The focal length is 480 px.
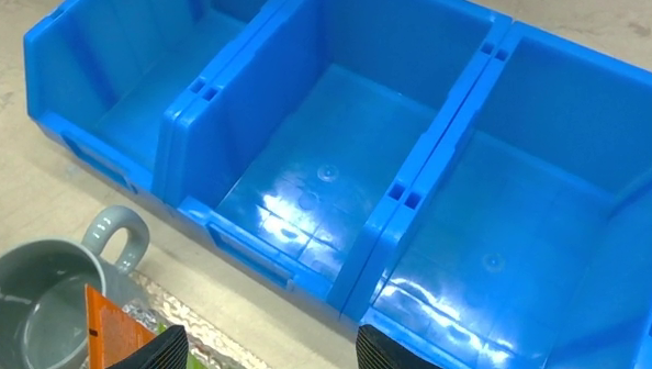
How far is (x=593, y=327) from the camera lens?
31.5 centimetres

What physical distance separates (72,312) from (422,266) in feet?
0.898

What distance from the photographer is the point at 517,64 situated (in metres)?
0.374

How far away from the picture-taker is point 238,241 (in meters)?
0.333

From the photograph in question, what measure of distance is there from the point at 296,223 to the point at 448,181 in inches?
5.30

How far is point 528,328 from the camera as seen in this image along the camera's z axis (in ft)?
1.186

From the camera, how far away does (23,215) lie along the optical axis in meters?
0.393

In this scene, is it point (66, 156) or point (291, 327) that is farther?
point (66, 156)

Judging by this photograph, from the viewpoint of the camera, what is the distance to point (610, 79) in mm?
347

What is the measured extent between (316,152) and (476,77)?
15.2 cm

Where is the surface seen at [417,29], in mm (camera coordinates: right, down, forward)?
(72, -123, 397)

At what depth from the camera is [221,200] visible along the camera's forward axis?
15.85 inches

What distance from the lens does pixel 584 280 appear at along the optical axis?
1.243 ft

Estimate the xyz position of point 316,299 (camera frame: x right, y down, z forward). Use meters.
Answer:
(-0.007, 0.078, 0.319)

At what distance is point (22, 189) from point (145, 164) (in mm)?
114

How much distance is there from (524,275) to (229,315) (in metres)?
0.231

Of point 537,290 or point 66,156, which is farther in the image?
point 66,156

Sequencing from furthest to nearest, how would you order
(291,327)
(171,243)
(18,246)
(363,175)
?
(363,175) > (171,243) > (291,327) > (18,246)

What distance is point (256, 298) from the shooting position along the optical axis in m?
0.366

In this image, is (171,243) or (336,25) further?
(336,25)

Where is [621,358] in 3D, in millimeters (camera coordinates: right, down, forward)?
(155, 92, 259)

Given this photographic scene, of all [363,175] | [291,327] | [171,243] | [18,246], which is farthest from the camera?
[363,175]

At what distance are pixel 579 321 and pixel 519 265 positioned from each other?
0.193ft
